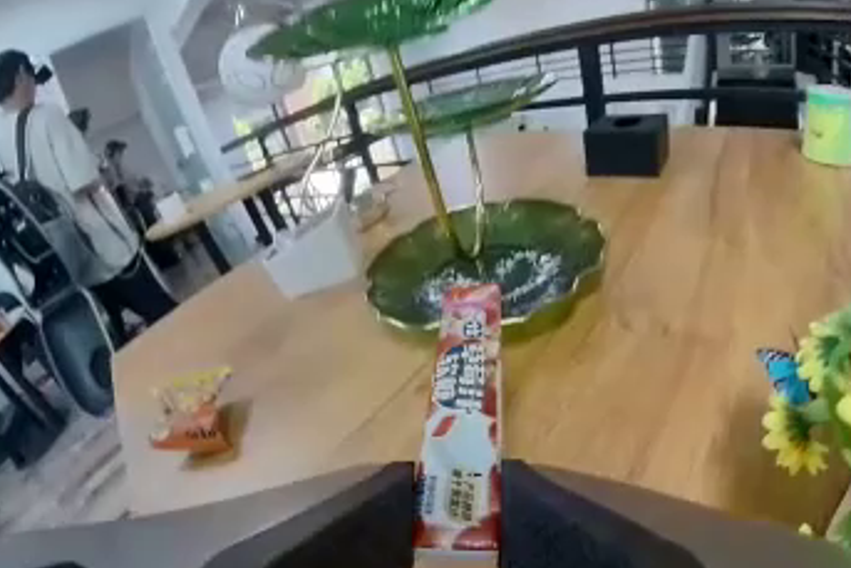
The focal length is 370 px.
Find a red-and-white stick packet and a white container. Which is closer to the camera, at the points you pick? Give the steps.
Red-and-white stick packet: at (460, 462), depth ~ 10.9 cm
White container: at (321, 254), depth ~ 46.6 cm
Compare the depths: 10.9 < 46.6
Closer: red-and-white stick packet
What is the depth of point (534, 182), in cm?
59.4
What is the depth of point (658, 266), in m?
0.334
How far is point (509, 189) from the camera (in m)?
0.590
